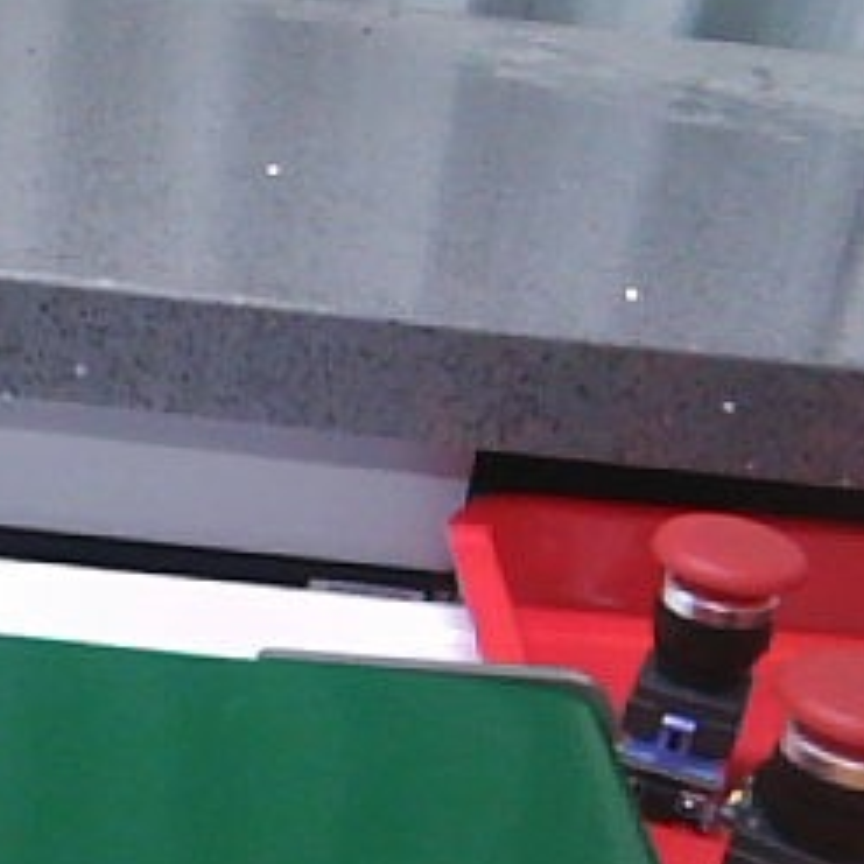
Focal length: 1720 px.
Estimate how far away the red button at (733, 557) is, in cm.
42.1
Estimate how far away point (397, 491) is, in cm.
54.6
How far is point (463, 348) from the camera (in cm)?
50.8
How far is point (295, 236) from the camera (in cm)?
56.8
